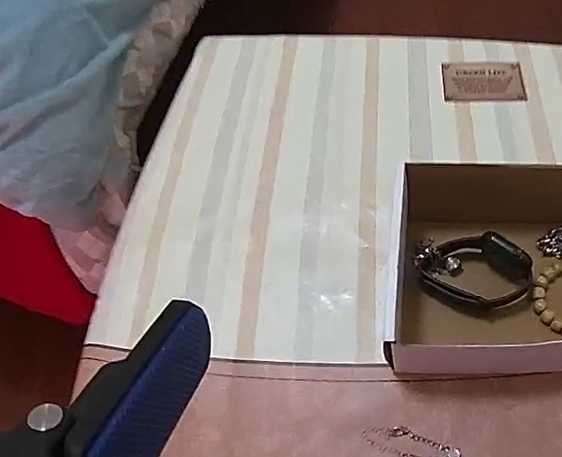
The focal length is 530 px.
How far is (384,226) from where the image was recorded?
1.270 feet

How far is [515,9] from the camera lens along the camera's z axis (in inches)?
43.61

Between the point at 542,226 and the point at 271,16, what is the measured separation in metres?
1.055

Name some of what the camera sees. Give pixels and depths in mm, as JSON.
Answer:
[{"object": "dark watch", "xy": [482, 268], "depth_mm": 351}, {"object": "open cardboard box", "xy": [512, 355], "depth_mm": 269}]

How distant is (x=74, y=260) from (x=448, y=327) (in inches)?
15.67

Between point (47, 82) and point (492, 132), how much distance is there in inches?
15.05

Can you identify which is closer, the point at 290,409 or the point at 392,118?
the point at 290,409

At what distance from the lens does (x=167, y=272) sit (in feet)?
1.330

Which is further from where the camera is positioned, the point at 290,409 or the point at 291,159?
the point at 291,159

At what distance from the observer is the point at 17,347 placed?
0.930 m

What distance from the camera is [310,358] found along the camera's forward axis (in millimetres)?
350

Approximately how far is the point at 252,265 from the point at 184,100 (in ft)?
0.632

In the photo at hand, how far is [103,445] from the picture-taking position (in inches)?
3.05

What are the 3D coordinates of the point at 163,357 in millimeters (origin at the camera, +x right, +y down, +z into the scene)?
(-24, 25, 101)

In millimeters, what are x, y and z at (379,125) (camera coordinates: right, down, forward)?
(82, -86, 435)

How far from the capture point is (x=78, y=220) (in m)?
0.483

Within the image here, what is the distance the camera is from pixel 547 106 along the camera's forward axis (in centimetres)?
40.9

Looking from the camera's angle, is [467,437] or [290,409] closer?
[467,437]
